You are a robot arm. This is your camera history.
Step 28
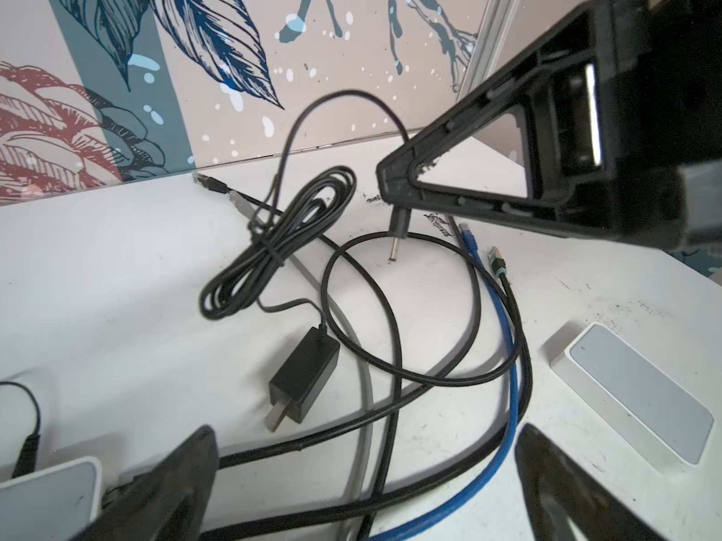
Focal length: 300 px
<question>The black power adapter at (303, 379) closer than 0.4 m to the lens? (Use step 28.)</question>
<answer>yes</answer>
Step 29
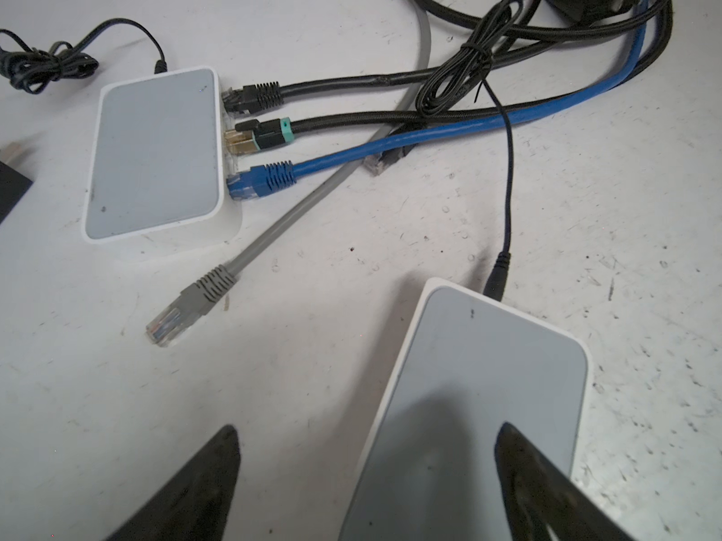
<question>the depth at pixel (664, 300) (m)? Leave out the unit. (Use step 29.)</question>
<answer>0.144</answer>
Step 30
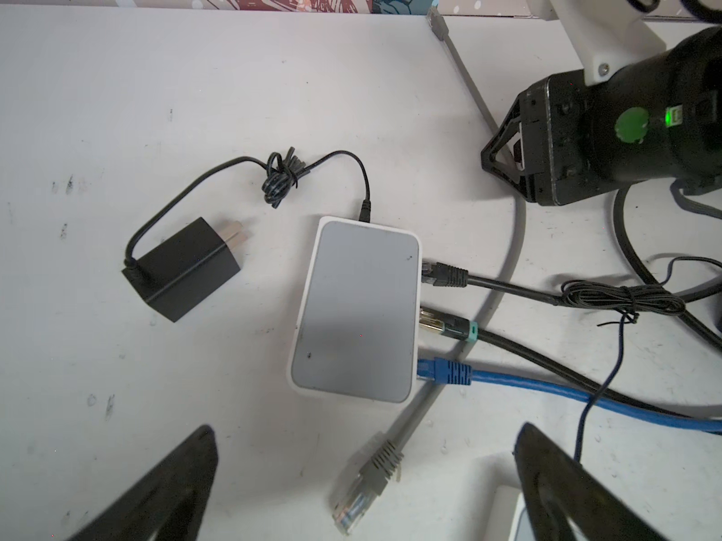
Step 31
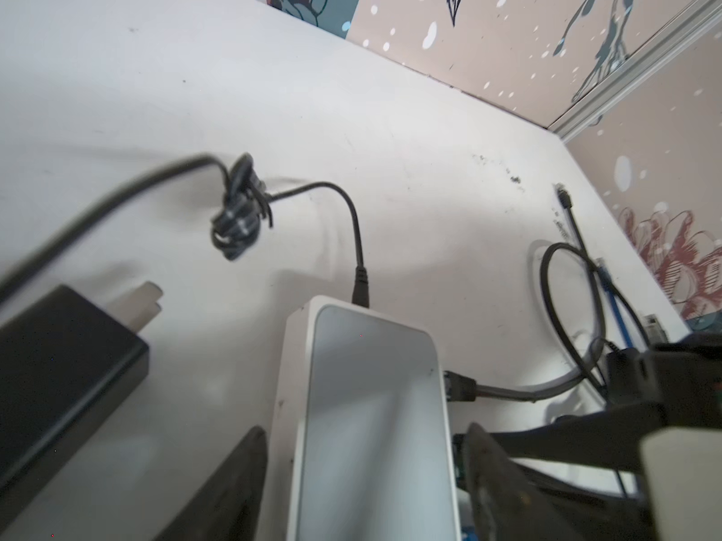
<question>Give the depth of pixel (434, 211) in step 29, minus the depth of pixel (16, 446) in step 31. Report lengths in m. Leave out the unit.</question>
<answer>0.104</answer>
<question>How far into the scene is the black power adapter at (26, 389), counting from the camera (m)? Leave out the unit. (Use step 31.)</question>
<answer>0.065</answer>
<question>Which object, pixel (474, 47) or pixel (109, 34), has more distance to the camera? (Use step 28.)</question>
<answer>pixel (474, 47)</answer>
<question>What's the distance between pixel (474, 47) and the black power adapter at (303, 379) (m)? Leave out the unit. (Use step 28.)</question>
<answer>0.693</answer>
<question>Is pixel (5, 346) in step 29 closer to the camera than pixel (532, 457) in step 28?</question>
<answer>no</answer>
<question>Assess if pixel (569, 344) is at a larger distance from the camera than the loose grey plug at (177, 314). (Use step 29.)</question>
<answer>no</answer>
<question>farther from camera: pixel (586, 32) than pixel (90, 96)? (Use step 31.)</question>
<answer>yes</answer>
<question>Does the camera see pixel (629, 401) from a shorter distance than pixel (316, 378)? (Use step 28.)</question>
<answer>no</answer>
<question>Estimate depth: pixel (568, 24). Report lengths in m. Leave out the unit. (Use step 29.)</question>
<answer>0.214</answer>
